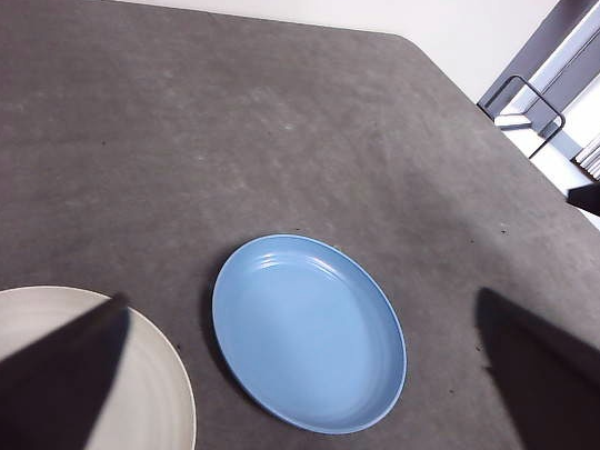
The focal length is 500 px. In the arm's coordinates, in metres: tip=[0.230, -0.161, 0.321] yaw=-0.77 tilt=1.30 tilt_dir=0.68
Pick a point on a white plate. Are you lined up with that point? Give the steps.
White plate: pixel (152, 387)
Going straight down, the gripper lands: below the image
Error right in the image ≈ -0.005 m
Error up in the image ≈ 0.132 m
Image right, in the arm's axes = (cos(yaw), sin(yaw)) = (cos(-0.77), sin(-0.77)) = (0.718, -0.696)
Image up, in the arm's axes = (-sin(yaw), cos(yaw)) = (0.696, 0.718)
Move = error right × image right + error up × image up = -0.005 × (0.718, -0.696) + 0.132 × (0.696, 0.718) = (0.088, 0.098) m
New position = tip + move = (0.230, -0.161) + (0.088, 0.098) = (0.318, -0.063) m
Length of the move = √(0.088² + 0.098²) = 0.132 m
Lined up (within 0.02 m)? 0.132 ≥ 0.02, so no
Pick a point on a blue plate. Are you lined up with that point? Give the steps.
Blue plate: pixel (309, 332)
Going straight down, the gripper lands: below the image
Error right in the image ≈ 0.125 m
Error up in the image ≈ 0.216 m
Image right, in the arm's axes = (cos(yaw), sin(yaw)) = (cos(-0.77), sin(-0.77)) = (0.718, -0.696)
Image up, in the arm's axes = (-sin(yaw), cos(yaw)) = (0.696, 0.718)
Move = error right × image right + error up × image up = 0.125 × (0.718, -0.696) + 0.216 × (0.696, 0.718) = (0.240, 0.068) m
New position = tip + move = (0.230, -0.161) + (0.240, 0.068) = (0.470, -0.093) m
Length of the move = √(0.240² + 0.068²) = 0.249 m
Lined up (within 0.02 m)? 0.249 ≥ 0.02, so no
